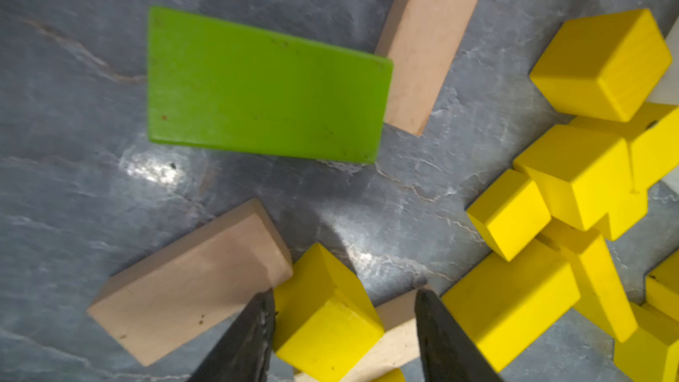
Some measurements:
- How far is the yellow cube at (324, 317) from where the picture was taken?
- Roughly 90 millimetres
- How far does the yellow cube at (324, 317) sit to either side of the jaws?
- Left: 5 millimetres
